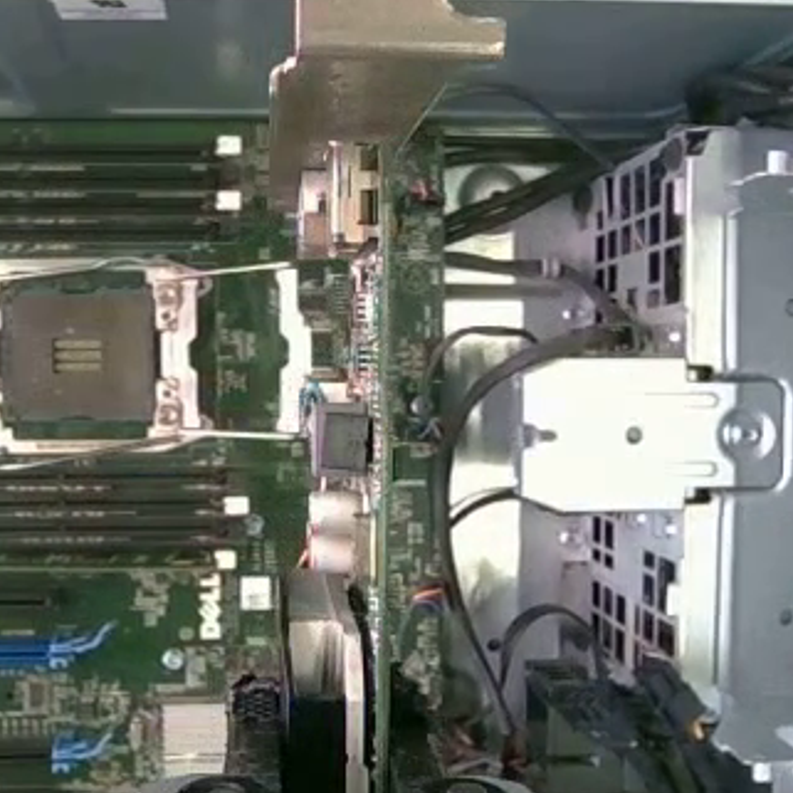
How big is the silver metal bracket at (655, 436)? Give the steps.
Physical size ~ 8.4 cm
Opposite edges: (524, 436), (781, 436)
Size in the image = 781 - 524 = 257 px
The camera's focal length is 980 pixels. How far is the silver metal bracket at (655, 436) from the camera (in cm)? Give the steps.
Distance = focal length * physical size / size in the image = 980 * 8.4 / 257 = 32.0 cm
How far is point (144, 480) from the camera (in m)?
0.381
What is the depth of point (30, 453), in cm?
38.0
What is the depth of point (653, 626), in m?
0.338
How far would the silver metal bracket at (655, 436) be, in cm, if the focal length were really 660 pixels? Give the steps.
Distance = focal length * physical size / size in the image = 660 * 8.4 / 257 = 21.6 cm
